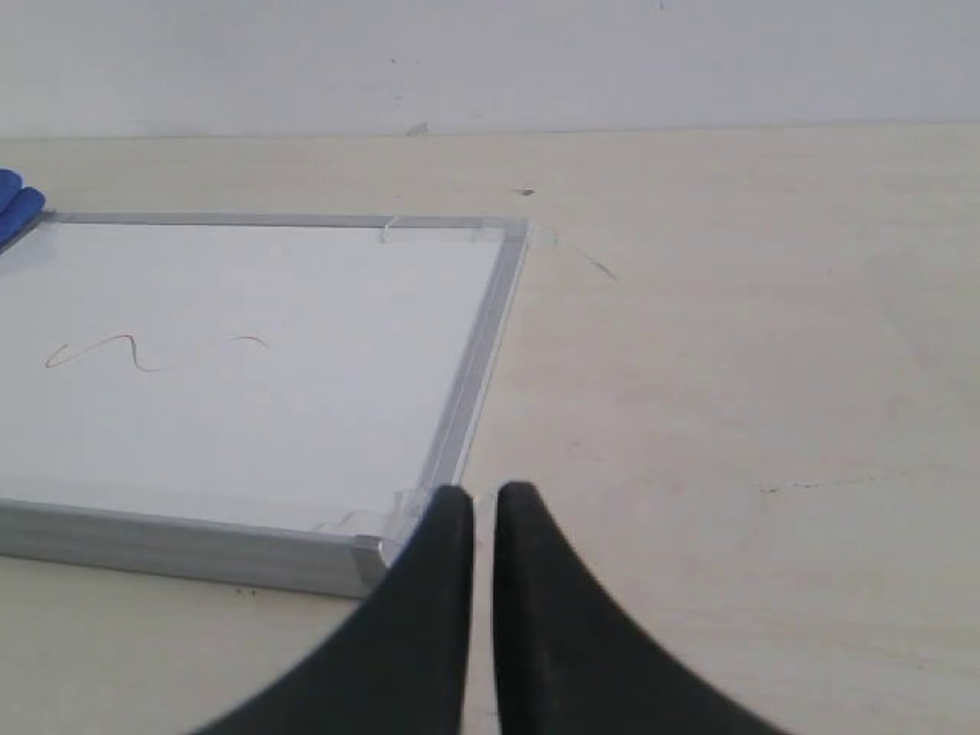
Ignoring sideways offset, the whiteboard at x=276, y=368 is ahead of the fingertips along the gripper's pointing direction by 26.2 centimeters.
Relative to my fingers, the whiteboard at x=276, y=368 is on my left.
